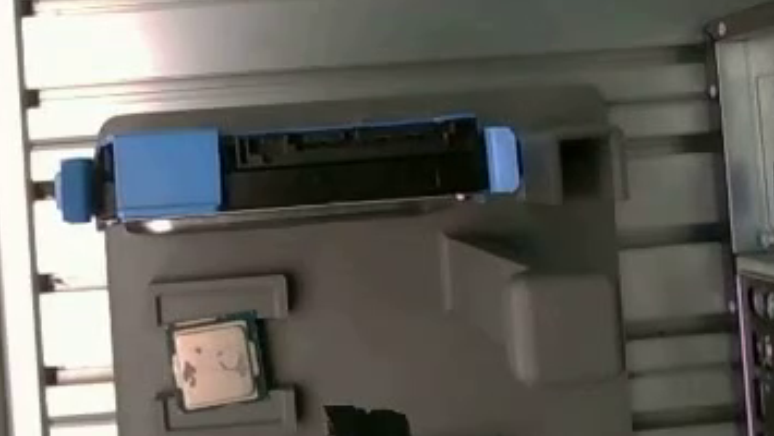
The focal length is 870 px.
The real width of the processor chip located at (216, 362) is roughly 35 millimetres.
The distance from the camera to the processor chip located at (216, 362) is 350 millimetres.
